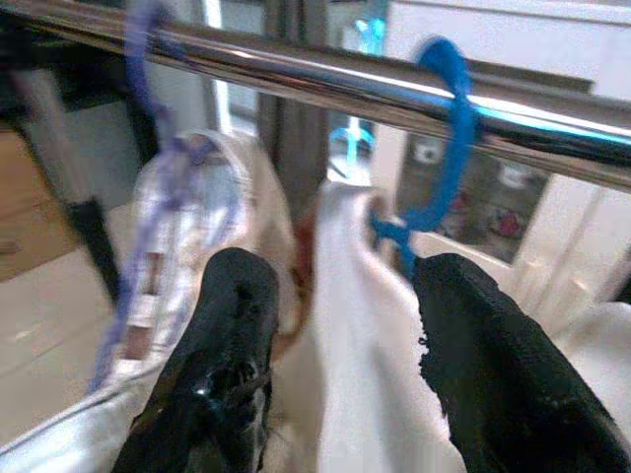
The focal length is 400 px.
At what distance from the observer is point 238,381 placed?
6.4 cm

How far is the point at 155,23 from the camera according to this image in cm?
19.0

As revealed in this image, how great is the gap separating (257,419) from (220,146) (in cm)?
19.8

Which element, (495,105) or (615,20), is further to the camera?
(615,20)

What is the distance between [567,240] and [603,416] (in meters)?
0.683

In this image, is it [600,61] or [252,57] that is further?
[600,61]

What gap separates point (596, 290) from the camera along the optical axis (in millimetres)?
627

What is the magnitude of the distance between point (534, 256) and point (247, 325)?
0.728 meters

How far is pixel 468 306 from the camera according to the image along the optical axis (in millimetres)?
76

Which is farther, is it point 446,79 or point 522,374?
point 446,79

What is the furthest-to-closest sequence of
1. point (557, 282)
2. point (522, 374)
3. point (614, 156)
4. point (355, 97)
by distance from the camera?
point (557, 282) → point (355, 97) → point (614, 156) → point (522, 374)

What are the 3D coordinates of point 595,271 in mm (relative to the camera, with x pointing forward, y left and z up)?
(619, -437, -62)

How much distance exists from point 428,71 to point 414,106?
1.3 centimetres

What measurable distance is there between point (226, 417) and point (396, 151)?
0.706 meters

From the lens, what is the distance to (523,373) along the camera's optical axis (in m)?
0.061

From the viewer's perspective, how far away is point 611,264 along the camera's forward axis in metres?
0.600

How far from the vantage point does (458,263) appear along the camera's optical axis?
0.090 m

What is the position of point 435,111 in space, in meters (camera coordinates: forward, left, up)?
(0.133, -0.040, 0.040)

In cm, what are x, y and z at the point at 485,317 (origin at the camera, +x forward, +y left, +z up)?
(7.1, -3.1, -1.5)

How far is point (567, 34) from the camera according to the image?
49.8cm

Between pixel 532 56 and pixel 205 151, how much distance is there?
0.493 metres

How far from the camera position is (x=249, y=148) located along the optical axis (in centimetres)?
25.2

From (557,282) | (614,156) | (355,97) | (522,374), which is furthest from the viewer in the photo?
(557,282)
